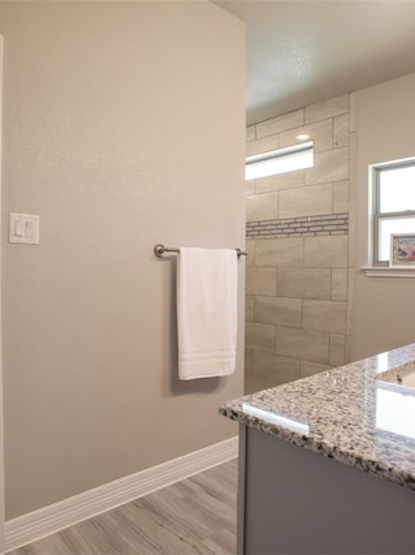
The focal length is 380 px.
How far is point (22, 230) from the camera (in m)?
1.476
